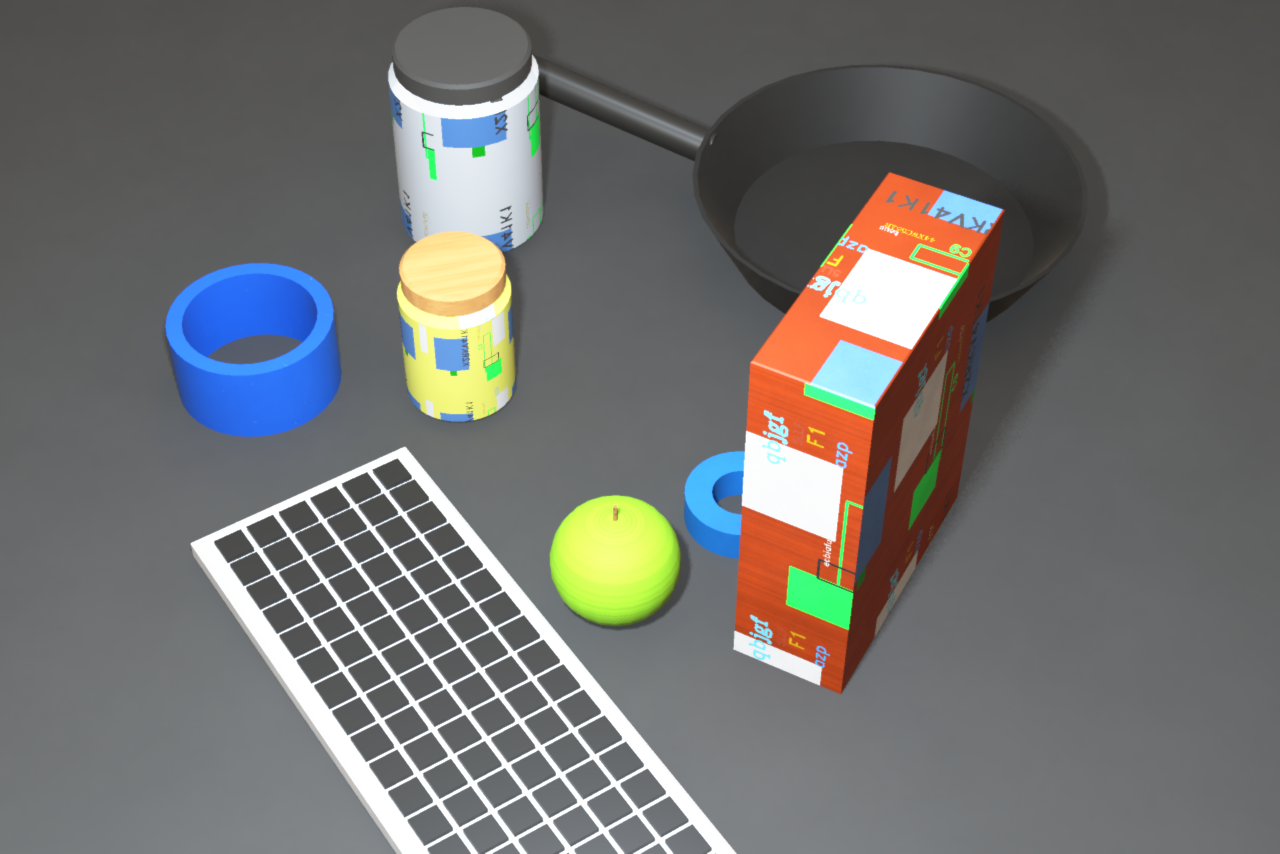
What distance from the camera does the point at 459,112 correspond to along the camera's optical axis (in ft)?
3.994

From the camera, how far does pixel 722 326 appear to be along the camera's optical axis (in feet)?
4.133

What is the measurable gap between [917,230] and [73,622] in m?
0.478

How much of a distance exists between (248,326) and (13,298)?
151mm

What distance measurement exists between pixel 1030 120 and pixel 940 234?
361 mm

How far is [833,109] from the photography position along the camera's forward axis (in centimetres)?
137.2

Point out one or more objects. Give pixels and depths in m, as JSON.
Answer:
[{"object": "pan", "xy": [839, 152], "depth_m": 1.371}, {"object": "jar", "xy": [456, 326], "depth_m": 1.143}]

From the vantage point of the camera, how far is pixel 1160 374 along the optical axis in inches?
48.53

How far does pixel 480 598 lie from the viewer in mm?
1090

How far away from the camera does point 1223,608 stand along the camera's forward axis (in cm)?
110.8

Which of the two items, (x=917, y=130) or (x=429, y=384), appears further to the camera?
(x=917, y=130)

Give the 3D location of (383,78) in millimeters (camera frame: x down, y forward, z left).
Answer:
(-236, 1432, 174)

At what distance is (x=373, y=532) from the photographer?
3.688 ft

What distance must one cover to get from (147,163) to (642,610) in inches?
20.07

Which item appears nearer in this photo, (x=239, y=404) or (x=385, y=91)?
(x=239, y=404)

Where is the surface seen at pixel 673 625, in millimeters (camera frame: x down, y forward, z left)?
(103, 1098, -17)

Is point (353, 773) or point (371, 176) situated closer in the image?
point (353, 773)

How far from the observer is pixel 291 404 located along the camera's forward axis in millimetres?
1185
